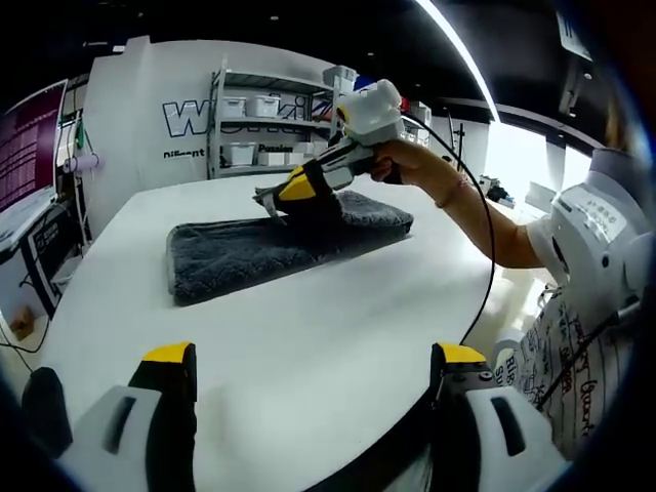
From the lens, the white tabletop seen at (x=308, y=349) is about 16.2 cm away.
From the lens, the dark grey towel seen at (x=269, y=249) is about 26.8 cm away.
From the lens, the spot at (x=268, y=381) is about 12.9 cm away.
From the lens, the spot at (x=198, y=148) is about 210.0 cm away.
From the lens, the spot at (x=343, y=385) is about 13.1 cm away.
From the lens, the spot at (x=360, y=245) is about 35.0 cm away.
